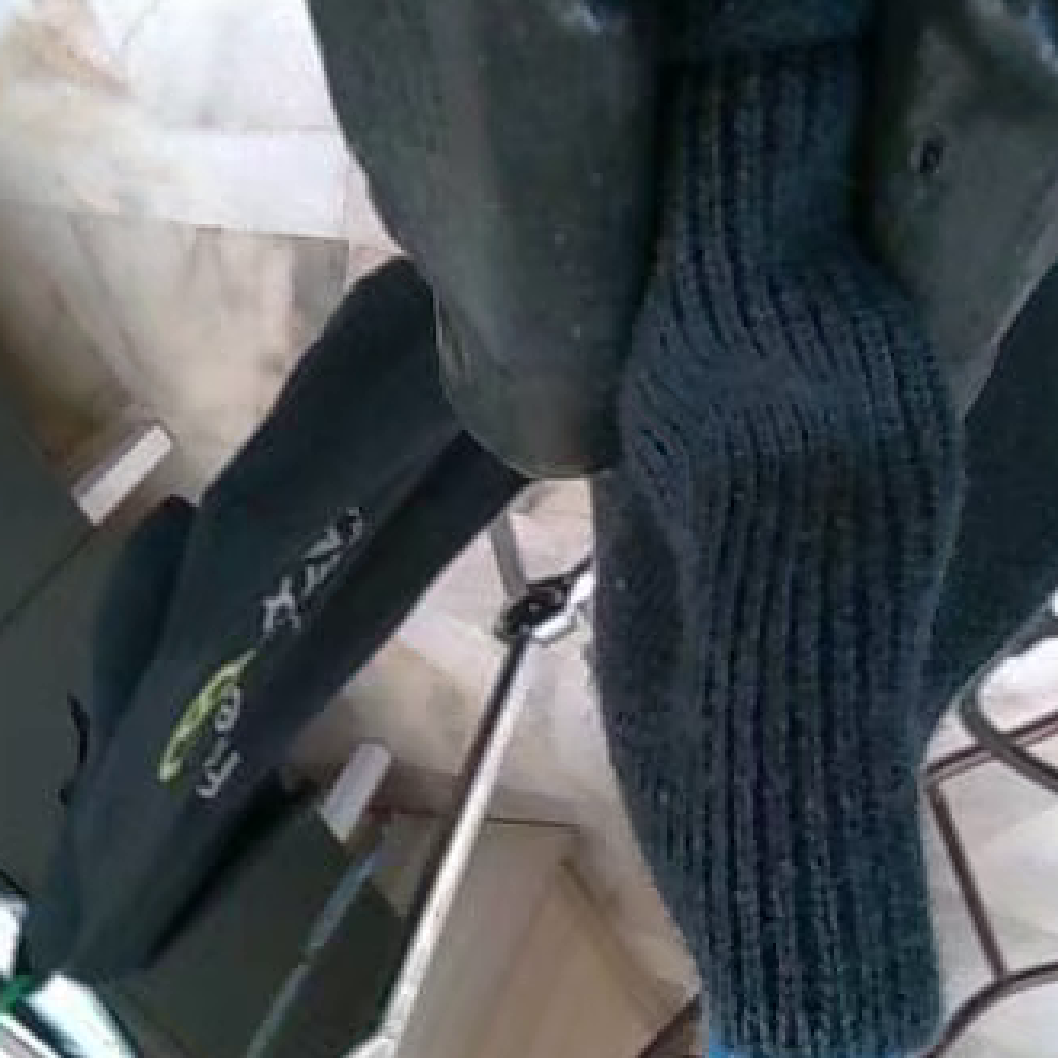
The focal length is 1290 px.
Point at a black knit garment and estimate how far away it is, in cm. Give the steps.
Pixel: (777, 498)
Edge pixels: (623, 400), (947, 400)
Size in pixels = 947 - 623 = 324 px
Physical size: about 1.7 cm
Depth = focal length * physical size / size in pixels = 1290 * 1.7 / 324 = 6.8 cm
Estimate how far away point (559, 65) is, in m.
0.061
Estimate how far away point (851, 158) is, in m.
0.065
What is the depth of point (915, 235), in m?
0.067
